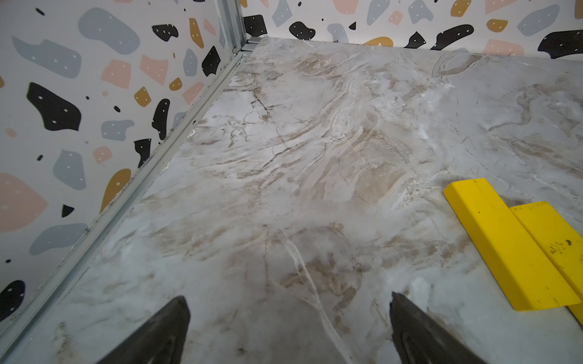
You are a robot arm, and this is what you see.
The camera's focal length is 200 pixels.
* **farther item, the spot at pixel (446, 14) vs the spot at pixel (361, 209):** the spot at pixel (446, 14)
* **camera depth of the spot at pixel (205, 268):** 16.3 cm
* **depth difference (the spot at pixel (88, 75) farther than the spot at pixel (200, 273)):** 5.5 cm
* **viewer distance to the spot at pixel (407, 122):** 23.7 cm
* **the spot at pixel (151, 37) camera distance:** 26.9 cm
